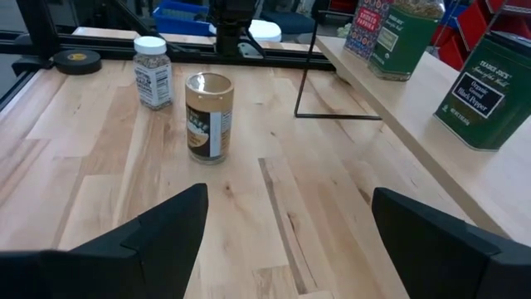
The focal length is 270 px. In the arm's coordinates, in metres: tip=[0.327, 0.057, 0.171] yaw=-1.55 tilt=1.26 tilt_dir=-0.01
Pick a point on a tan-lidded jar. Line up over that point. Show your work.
Tan-lidded jar: at (209, 86)
Going straight down, the gripper lands: below the image
Error right in the image ~ -0.075 m
Error up in the image ~ 0.240 m
Image right, in the arm's axes = (cos(yaw), sin(yaw)) = (cos(-1.55), sin(-1.55)) = (0.021, -1.000)
Image up, in the arm's axes = (-sin(yaw), cos(yaw)) = (1.000, 0.021)
Move = error right * image right + error up * image up = -0.075 * (0.021, -1.000) + 0.240 * (1.000, 0.021) = (0.238, 0.080) m
Goal = tip + move = (0.327, 0.057) + (0.238, 0.080) = (0.565, 0.137) m
Length of the move = sqrt(0.238**2 + 0.080**2) = 0.251 m
Lined up before the move (within 0.02 m)? 0.251 >= 0.02, so no
